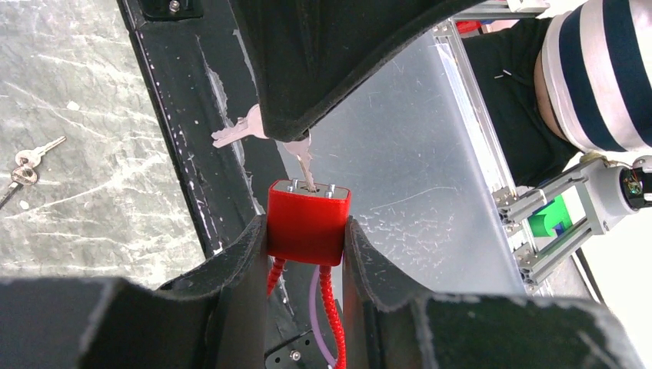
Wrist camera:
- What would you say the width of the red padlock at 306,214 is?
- 0.03 meters
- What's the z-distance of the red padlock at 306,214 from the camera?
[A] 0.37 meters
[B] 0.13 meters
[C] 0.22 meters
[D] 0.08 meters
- B
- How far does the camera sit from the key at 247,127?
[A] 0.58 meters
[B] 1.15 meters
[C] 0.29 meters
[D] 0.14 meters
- D
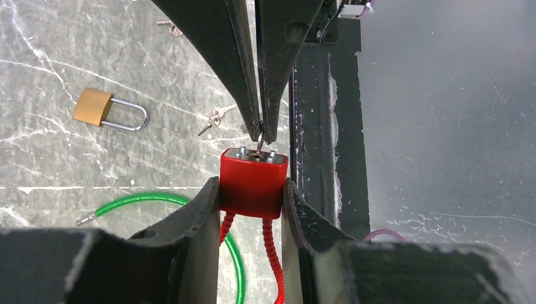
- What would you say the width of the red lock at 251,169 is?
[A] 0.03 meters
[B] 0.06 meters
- A
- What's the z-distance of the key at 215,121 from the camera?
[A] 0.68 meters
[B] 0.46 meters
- B
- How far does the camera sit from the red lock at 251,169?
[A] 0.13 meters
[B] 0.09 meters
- A
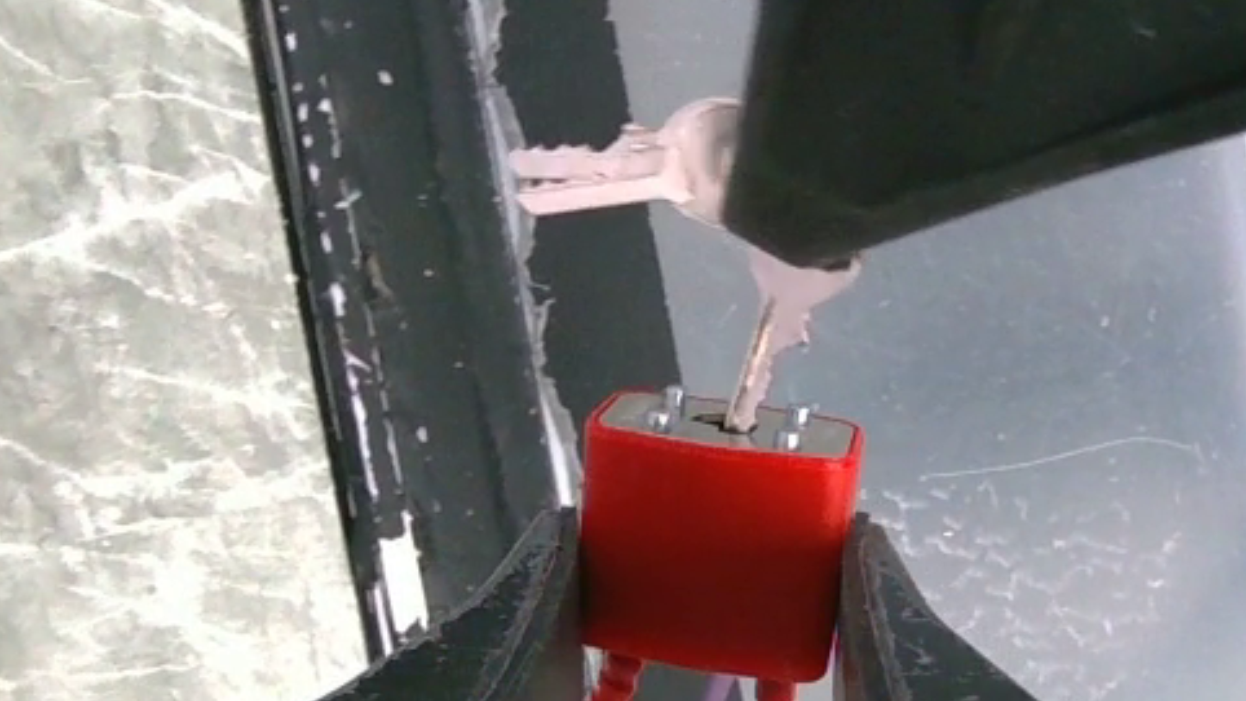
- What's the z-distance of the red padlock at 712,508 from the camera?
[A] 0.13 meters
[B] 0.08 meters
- A
